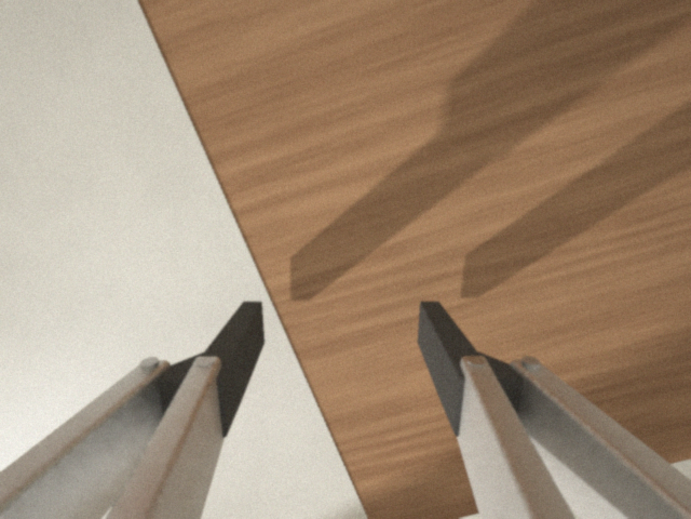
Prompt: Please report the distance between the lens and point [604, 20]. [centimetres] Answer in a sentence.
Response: From where the picture was taken, point [604, 20] is about 13.2 cm away.

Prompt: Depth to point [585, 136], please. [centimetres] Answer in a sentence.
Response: The distance between the camera and point [585, 136] comes out to 14.3 cm.

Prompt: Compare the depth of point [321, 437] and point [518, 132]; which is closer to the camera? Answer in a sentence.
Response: Between point [321, 437] and point [518, 132], the one that comes first in depth is point [518, 132].

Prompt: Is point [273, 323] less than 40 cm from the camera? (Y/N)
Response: Y

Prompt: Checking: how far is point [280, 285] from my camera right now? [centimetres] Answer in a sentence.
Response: Seen from the camera, point [280, 285] lies at a depth of 15.7 cm.

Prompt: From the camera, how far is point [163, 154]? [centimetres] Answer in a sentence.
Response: The distance between the lens and point [163, 154] is 14.1 cm.

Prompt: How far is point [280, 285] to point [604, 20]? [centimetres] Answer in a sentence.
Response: The actual distance between point [280, 285] and point [604, 20] is close to 15.8 cm.

